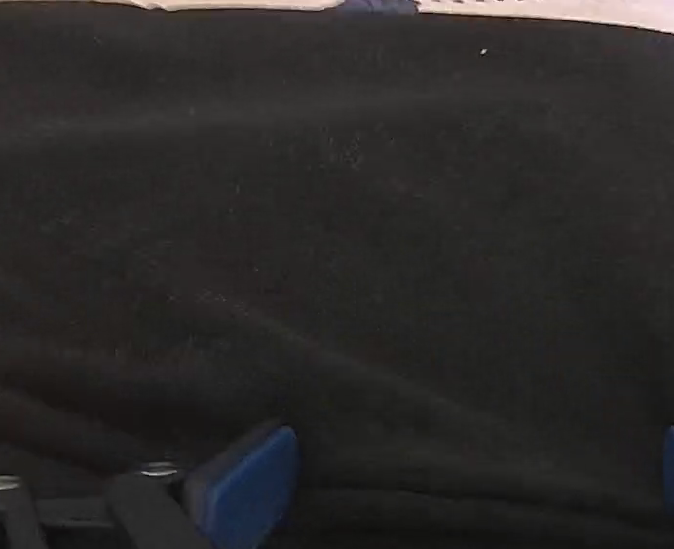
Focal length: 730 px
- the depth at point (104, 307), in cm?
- 18.0 cm.
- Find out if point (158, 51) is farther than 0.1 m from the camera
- Yes.
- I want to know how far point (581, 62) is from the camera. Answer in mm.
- 232 mm.
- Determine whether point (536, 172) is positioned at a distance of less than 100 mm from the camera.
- No.
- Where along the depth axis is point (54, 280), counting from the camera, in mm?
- 190 mm.
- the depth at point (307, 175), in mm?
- 203 mm.
